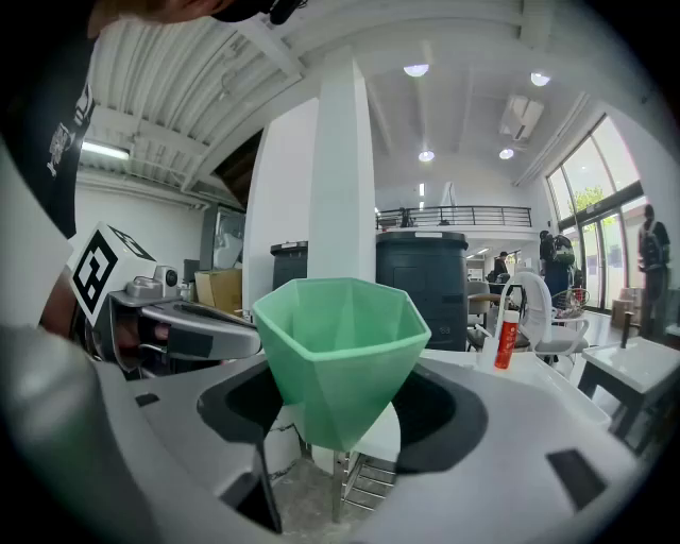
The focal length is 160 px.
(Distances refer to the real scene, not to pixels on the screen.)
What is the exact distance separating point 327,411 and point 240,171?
2.781 metres

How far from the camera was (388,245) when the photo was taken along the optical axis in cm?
75.7

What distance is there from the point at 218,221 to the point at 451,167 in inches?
268.24

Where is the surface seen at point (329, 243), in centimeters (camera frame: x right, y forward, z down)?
(-3.7, 55.2, -10.2)

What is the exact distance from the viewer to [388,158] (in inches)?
177.07

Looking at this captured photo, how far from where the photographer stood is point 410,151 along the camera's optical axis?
4115 mm

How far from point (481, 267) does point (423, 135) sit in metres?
5.282

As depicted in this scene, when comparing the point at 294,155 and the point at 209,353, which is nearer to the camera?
the point at 209,353

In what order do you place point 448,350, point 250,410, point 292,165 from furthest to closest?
point 292,165, point 448,350, point 250,410

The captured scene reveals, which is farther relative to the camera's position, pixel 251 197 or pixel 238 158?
pixel 238 158

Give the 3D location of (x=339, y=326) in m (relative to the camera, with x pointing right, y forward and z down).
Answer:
(-0.001, 0.113, 0.039)

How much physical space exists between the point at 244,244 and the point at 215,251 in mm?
788

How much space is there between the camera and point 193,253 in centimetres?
253.9

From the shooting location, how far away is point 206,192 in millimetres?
2179

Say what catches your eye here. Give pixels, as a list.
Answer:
- green cup (340, 351)

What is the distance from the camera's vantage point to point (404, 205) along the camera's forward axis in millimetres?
5914

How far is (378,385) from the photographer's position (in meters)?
0.063

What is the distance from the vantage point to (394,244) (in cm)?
74.7
